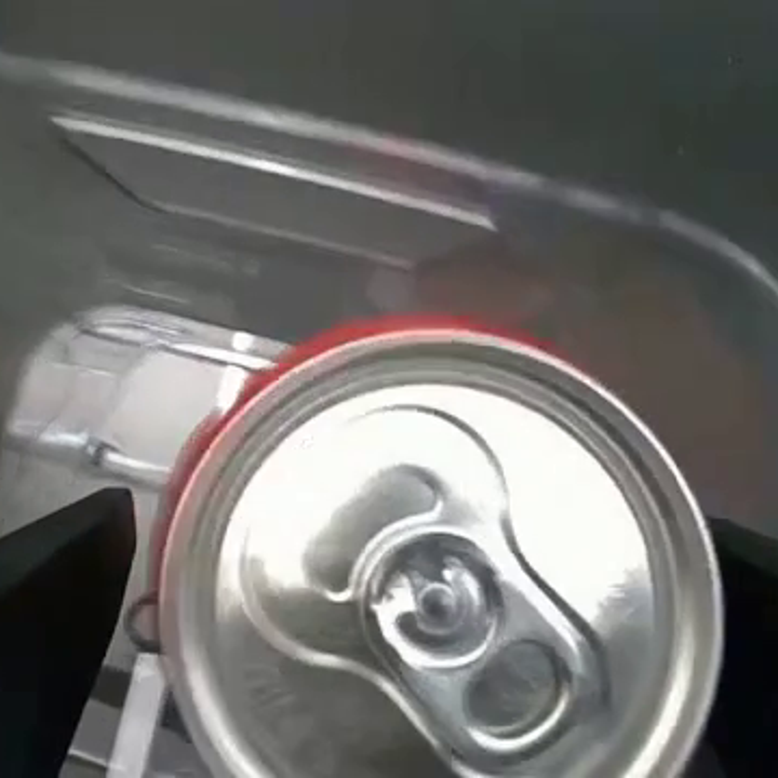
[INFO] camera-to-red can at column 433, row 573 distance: 7.5 cm
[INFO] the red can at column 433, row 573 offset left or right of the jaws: 0.2 cm right
